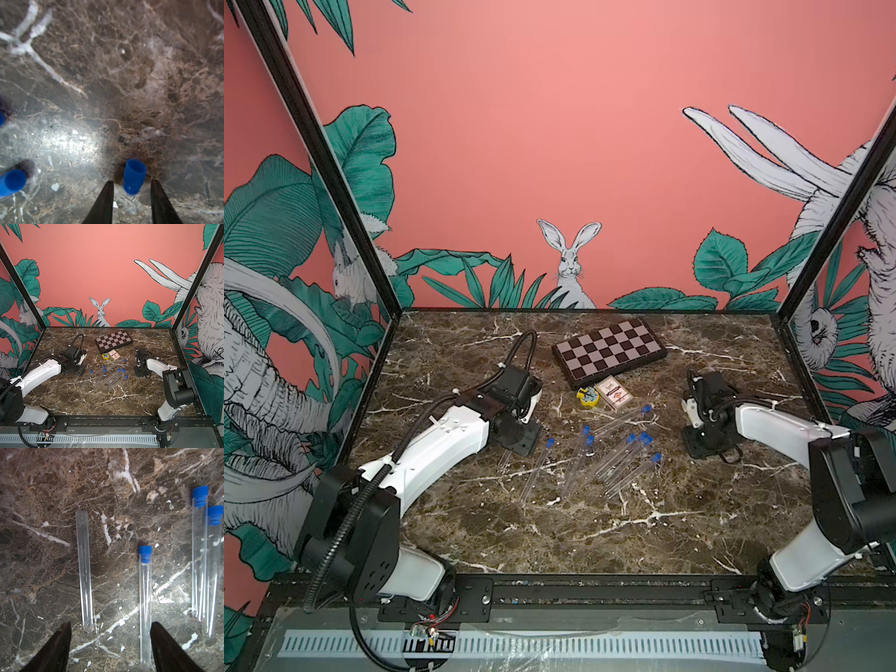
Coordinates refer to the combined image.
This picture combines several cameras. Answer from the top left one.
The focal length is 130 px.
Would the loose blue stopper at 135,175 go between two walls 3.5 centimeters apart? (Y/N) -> Y
